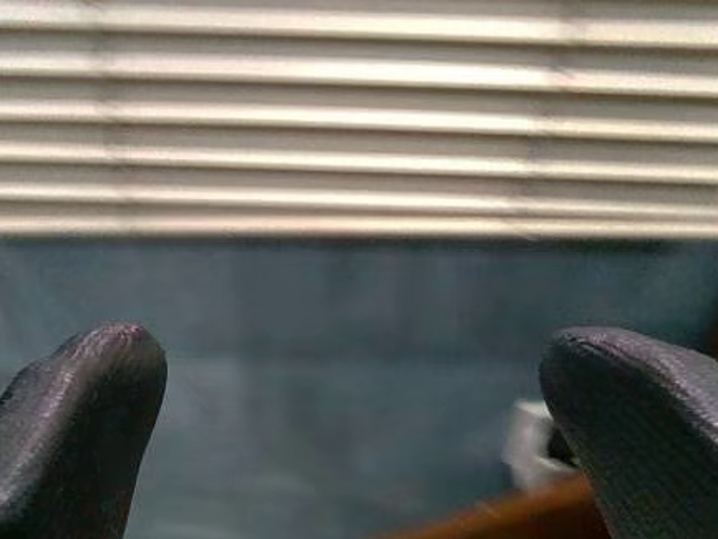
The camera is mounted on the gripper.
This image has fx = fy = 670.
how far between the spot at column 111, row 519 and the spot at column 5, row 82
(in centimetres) 39.1
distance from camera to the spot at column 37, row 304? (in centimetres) 52.5
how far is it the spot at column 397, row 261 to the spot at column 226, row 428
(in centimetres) 24.9
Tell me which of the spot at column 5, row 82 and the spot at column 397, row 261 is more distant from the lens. spot at column 397, row 261
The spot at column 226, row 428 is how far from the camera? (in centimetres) 63.4
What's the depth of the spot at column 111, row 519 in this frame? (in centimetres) 8.1
